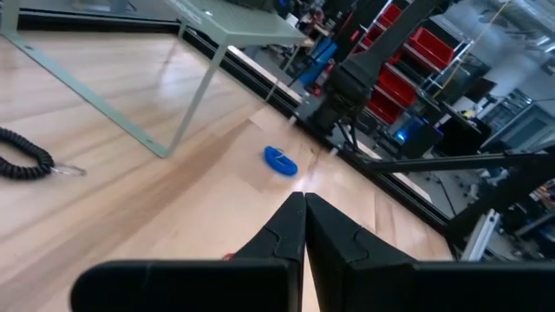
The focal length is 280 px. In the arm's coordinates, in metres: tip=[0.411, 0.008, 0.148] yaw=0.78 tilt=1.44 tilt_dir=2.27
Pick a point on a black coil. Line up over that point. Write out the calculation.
Black coil: pixel (16, 172)
Going straight down, the gripper lands: below the picture
Error right in the picture ≈ -0.152 m
Error up in the picture ≈ 0.085 m
Picture right, in the arm's axes = (cos(yaw), sin(yaw)) = (cos(0.78), sin(0.78)) = (0.711, 0.703)
Picture up, in the arm's axes = (-sin(yaw), cos(yaw)) = (-0.703, 0.711)
Move = error right × picture right + error up × picture up = -0.152 × (0.711, 0.703) + 0.085 × (-0.703, 0.711) = (-0.168, -0.046) m
Goal = tip + move = (0.411, 0.008) + (-0.168, -0.046) = (0.243, -0.038) m
Distance to move = √((-0.168)² + (-0.046)²) = 0.174 m
Already lined up (within 0.02 m)? 0.174 ≥ 0.02, so no
